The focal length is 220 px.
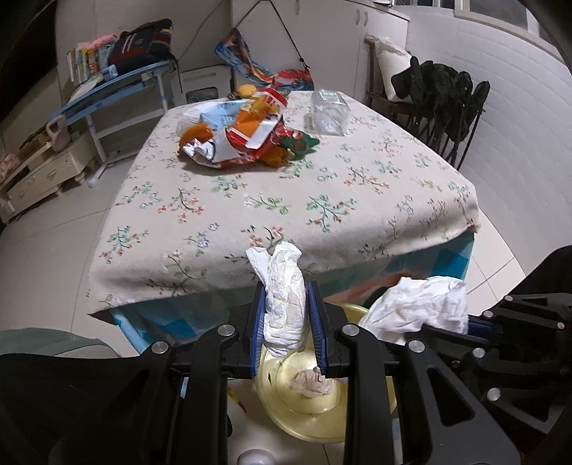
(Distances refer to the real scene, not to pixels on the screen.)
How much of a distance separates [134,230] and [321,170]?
0.21 metres

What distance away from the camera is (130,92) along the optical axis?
2.381ft

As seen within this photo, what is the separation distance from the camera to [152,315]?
0.654ft

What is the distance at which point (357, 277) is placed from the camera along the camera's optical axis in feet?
0.91

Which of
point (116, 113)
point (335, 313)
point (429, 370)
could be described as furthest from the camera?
point (116, 113)

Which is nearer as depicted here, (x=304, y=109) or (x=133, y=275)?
(x=133, y=275)

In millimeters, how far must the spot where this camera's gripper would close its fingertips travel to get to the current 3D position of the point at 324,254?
73

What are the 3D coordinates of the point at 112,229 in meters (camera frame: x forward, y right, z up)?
(0.179, -0.180, 0.004)

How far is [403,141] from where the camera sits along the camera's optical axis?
31.8 cm

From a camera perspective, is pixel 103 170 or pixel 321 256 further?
pixel 103 170

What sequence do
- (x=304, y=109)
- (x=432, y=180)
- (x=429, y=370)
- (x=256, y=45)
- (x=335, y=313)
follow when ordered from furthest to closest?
(x=256, y=45), (x=304, y=109), (x=432, y=180), (x=335, y=313), (x=429, y=370)

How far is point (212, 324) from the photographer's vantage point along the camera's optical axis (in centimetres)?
25.0

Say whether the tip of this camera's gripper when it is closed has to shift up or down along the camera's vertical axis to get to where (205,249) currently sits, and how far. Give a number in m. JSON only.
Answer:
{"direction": "up", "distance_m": 0.021}

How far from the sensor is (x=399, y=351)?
6.7 cm

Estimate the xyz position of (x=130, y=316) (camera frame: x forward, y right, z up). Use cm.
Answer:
(18.3, -16.6, -9.0)

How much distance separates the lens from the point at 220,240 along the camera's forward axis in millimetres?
172

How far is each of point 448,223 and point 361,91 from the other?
1.44 metres

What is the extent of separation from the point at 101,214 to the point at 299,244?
1161mm

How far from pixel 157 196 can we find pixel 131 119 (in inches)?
53.95

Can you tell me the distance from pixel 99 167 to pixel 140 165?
1.43 meters

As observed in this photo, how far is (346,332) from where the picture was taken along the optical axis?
76 millimetres

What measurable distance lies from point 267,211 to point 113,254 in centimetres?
15.2

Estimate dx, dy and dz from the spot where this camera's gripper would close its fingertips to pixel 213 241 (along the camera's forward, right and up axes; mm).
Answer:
(41, -57, 28)

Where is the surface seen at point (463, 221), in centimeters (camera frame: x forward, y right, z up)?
(23.3, 25.0, 1.5)

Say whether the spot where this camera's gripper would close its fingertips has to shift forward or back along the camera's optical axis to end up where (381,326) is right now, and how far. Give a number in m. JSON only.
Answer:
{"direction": "back", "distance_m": 0.018}

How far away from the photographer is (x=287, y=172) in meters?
0.25

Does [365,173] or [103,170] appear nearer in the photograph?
[365,173]
